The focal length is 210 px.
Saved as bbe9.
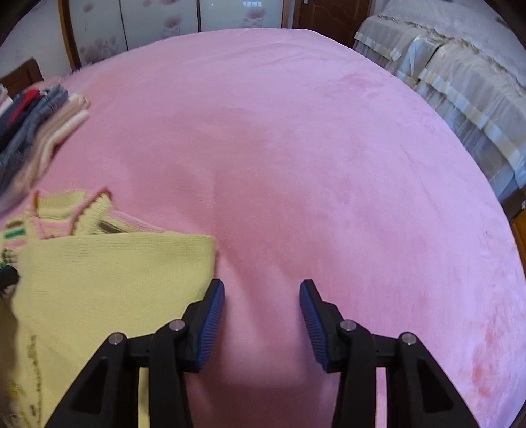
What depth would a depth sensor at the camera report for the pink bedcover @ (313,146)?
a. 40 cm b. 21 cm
b

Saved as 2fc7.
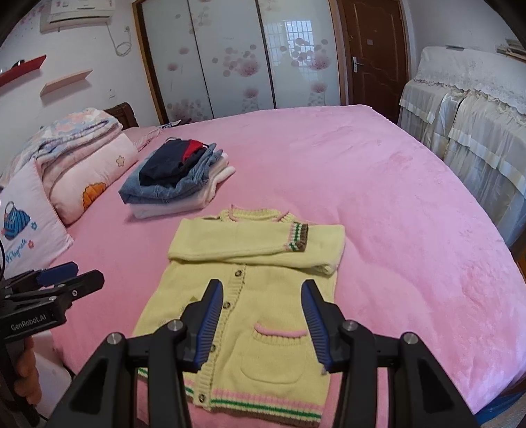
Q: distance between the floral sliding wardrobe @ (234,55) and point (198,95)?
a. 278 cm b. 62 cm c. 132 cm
b

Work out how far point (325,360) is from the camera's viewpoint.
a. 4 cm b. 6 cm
b

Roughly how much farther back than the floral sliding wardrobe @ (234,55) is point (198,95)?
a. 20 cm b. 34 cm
b

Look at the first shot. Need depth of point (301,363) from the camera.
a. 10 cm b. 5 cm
a

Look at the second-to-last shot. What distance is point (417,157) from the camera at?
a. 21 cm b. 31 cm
a

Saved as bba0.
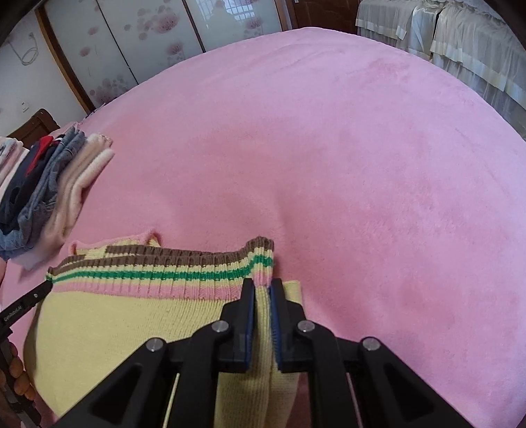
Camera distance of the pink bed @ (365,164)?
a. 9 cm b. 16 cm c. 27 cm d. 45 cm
b

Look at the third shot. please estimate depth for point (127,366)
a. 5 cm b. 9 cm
a

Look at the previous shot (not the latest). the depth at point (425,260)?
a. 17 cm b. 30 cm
b

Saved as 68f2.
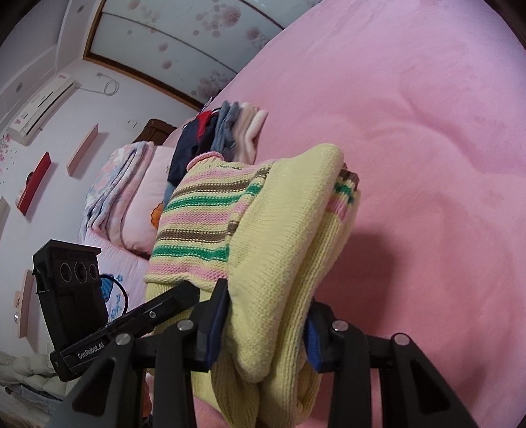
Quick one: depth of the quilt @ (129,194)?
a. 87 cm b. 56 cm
a

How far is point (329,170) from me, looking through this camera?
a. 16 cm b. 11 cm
b

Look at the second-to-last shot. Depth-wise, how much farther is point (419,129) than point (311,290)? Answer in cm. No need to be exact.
5 cm

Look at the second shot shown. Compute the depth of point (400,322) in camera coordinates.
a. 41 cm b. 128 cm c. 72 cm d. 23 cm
d

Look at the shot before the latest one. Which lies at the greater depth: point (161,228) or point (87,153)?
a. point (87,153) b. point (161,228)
a

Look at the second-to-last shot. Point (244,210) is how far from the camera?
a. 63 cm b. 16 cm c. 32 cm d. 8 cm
b

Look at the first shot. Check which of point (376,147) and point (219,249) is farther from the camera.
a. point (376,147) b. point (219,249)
a

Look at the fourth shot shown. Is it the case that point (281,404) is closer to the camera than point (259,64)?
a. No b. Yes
b

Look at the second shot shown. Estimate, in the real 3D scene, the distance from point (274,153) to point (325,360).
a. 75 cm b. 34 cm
a

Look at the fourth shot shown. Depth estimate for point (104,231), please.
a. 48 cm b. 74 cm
b

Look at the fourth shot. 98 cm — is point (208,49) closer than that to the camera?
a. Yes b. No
b

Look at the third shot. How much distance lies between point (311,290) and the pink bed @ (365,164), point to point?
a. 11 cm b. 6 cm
a

